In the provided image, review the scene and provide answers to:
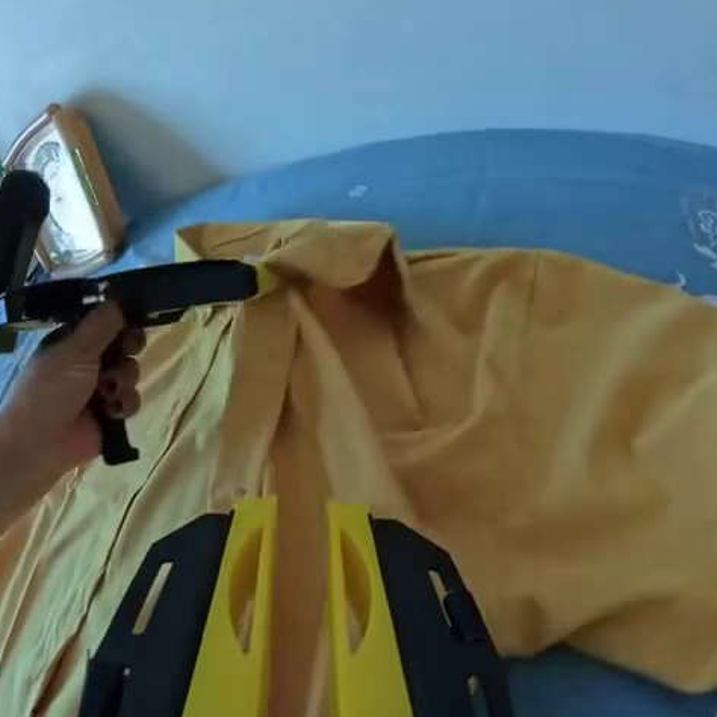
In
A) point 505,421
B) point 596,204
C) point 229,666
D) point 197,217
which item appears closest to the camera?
point 229,666

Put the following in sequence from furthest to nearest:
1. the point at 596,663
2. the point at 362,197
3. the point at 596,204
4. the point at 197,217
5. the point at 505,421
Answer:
the point at 197,217
the point at 362,197
the point at 596,204
the point at 505,421
the point at 596,663

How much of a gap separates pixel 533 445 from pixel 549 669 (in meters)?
0.122

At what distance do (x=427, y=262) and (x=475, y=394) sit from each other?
0.143 metres

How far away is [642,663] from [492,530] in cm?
10.4

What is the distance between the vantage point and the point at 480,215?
41.8 centimetres

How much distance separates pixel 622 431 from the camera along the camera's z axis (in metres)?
0.221

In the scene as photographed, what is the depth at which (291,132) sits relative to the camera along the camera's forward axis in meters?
0.695

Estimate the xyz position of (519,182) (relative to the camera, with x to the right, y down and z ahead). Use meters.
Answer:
(0.169, -0.194, 0.440)

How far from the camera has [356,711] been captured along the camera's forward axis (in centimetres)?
5.1

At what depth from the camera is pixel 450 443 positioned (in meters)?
0.241

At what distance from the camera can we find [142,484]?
33.9cm

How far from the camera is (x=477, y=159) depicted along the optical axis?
497 mm

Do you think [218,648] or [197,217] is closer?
[218,648]

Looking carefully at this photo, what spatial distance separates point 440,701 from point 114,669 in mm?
59

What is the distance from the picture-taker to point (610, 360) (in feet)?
0.828

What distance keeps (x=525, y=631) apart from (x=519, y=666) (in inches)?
0.99

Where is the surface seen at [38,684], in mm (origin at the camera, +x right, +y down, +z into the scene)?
(-286, 264, 223)

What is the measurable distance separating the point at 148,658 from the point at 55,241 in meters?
1.241

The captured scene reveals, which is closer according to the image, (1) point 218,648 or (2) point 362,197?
(1) point 218,648

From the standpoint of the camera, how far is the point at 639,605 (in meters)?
0.155

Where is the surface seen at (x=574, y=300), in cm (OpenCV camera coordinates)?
(15.0, -4.9, 29.2)

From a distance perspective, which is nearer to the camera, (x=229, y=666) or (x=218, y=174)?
(x=229, y=666)
